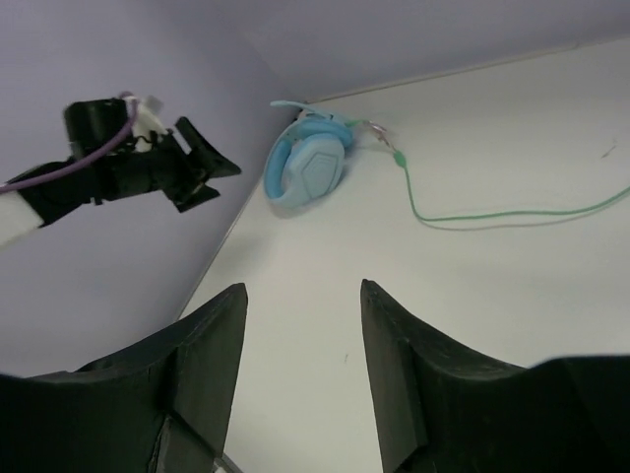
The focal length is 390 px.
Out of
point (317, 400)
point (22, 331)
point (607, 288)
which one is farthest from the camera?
point (22, 331)

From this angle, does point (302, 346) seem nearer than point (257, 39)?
Yes

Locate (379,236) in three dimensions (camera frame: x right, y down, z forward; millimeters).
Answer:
(92, -5, 571)

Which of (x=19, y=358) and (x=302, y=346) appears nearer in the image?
(x=302, y=346)

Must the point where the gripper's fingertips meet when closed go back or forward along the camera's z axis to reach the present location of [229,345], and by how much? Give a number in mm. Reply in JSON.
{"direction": "back", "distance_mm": 33}

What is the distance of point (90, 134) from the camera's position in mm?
460

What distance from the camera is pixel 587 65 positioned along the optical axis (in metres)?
0.50

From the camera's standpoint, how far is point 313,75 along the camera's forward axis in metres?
0.89

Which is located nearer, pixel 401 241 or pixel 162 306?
pixel 401 241

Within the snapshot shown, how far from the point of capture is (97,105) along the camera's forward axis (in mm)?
464

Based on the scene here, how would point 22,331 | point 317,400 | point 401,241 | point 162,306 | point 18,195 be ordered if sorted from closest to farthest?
1. point 18,195
2. point 317,400
3. point 401,241
4. point 22,331
5. point 162,306

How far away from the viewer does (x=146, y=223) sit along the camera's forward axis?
0.80 meters

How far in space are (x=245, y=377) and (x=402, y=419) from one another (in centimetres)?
55.2

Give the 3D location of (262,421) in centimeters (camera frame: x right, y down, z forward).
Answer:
(-7.4, 24.6, 52.5)

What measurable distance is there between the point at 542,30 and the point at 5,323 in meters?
0.99

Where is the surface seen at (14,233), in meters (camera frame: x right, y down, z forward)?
(-0.317, -0.007, 0.403)

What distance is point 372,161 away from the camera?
2.216ft

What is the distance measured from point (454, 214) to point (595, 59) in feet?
0.90

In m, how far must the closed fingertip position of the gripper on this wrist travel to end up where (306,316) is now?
0.44

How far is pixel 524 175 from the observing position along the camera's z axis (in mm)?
476

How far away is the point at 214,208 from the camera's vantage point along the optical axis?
891 millimetres

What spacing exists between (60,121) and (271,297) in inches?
19.14

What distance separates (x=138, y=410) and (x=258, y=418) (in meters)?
0.52

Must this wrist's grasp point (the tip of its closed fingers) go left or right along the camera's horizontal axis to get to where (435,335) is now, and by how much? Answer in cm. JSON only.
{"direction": "right", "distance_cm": 3.3}

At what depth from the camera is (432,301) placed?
46.4 cm

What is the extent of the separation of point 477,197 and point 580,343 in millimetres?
214

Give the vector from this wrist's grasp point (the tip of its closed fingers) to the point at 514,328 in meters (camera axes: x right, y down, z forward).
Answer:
(0.205, 0.071, 0.242)
